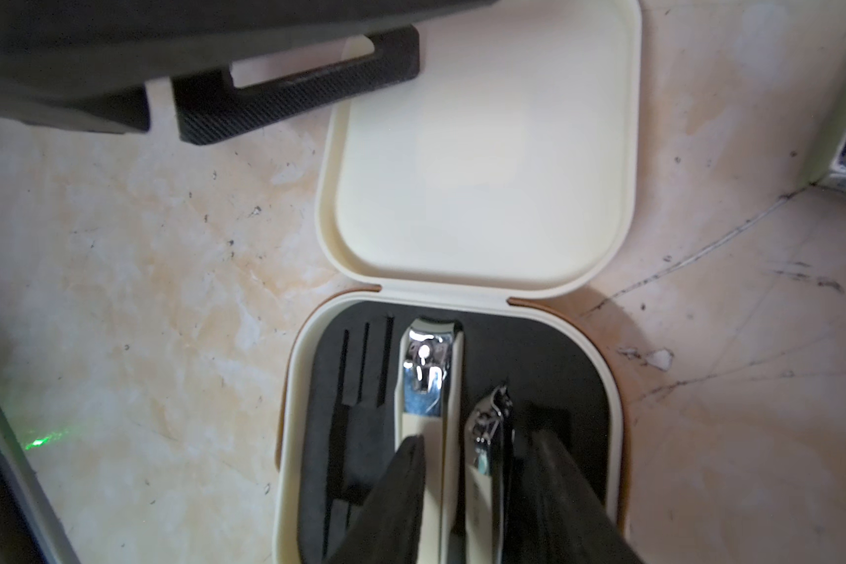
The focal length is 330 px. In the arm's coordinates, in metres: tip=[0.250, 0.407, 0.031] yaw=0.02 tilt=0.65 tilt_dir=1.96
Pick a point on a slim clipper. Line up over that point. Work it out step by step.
Slim clipper: at (490, 425)
Where the gripper would land: (478, 459)
Offset right in the picture: about 0.004 m
Offset up in the picture: about 0.010 m
Picture right, in the arm's axes = (cos(yaw), sin(yaw)) = (cos(0.02), sin(0.02)) = (1.000, 0.020)
Picture up, in the arm's axes = (-sin(yaw), cos(yaw)) = (-0.020, 1.000)
Move = offset right * picture right + offset up * picture up = 0.004 * (1.000, 0.020) + 0.010 * (-0.020, 1.000) = (0.004, 0.010) m
New position = tip + move = (0.250, 0.407) + (0.004, 0.010) = (0.254, 0.417) m
Distance to move = sqrt(0.004^2 + 0.010^2) = 0.011 m
Lined up already (within 0.02 m)? 0.011 < 0.02, so yes
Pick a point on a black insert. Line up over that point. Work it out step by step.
Black insert: at (559, 353)
Where the gripper would land: (478, 459)
Offset right in the picture: about 0.025 m
Offset up in the picture: about 0.031 m
Picture right, in the arm's axes = (cos(yaw), sin(yaw)) = (cos(0.02), sin(0.02)) = (1.000, 0.020)
Picture up, in the arm's axes = (-sin(yaw), cos(yaw)) = (-0.020, 1.000)
Move = offset right * picture right + offset up * picture up = 0.025 * (1.000, 0.020) + 0.031 * (-0.020, 1.000) = (0.024, 0.032) m
New position = tip + move = (0.250, 0.407) + (0.024, 0.032) = (0.274, 0.439) m
Distance to move = sqrt(0.024^2 + 0.032^2) = 0.040 m
Lined up already (within 0.02 m)? 0.040 >= 0.02, so no
